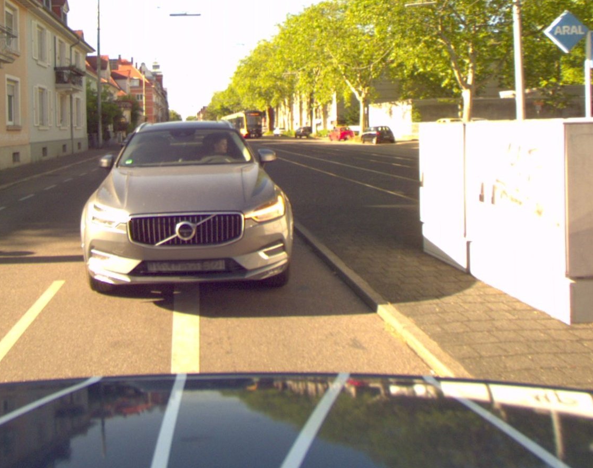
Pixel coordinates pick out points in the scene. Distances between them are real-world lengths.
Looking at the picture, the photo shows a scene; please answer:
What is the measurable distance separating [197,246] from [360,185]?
950 centimetres

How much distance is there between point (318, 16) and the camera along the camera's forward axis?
45053 mm

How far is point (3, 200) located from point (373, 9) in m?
22.7

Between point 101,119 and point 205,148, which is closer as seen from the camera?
point 205,148

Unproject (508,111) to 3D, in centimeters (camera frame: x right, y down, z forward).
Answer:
(1850, -1146, 4791)

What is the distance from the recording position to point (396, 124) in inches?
1961

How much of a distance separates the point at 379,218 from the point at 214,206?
15.7ft

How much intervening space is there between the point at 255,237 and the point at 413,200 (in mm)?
6653

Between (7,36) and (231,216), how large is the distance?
49.6ft

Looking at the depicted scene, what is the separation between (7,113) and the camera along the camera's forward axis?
16.6m

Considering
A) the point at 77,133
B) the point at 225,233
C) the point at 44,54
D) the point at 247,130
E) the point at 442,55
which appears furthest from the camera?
the point at 247,130

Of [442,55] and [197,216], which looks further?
[442,55]

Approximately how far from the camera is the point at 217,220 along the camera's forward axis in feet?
12.6

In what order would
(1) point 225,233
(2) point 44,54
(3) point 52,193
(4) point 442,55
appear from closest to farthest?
(1) point 225,233
(3) point 52,193
(2) point 44,54
(4) point 442,55

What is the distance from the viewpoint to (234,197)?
4.25 metres

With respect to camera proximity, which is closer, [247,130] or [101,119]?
[101,119]

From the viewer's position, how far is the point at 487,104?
47.4 m

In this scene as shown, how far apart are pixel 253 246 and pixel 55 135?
23731 millimetres

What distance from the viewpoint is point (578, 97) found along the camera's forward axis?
49.0 meters

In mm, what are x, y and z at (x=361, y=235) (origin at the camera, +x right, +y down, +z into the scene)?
(815, -12, 7259)

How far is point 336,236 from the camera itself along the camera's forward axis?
7.16 meters

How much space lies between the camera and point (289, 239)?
4339mm

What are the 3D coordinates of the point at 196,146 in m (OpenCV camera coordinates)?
(-1.21, -1.01, 5.56)
